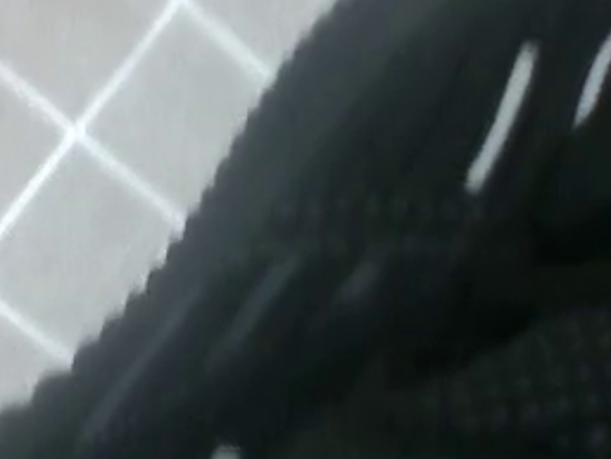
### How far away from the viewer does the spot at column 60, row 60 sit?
36.3 centimeters

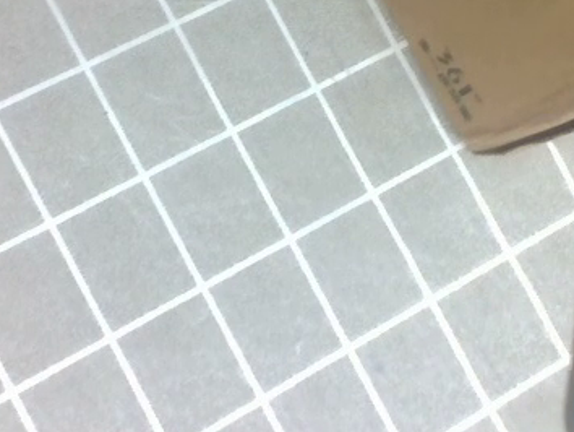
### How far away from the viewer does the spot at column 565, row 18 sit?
28.7 centimeters

